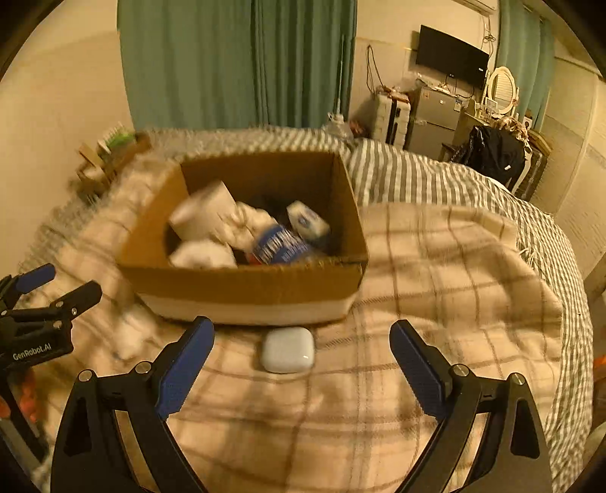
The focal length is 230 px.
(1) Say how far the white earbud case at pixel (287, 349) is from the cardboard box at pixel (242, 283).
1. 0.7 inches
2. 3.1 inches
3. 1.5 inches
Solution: 2
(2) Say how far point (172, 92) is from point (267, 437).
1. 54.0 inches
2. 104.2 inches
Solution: 1
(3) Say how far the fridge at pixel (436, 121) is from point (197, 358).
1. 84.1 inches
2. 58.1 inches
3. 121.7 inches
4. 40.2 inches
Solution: 1
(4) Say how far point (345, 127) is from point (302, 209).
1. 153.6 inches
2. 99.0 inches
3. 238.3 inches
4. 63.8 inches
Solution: 4
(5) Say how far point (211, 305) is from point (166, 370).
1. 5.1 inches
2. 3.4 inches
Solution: 1
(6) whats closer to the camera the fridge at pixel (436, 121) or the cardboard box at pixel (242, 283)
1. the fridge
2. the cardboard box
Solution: 2
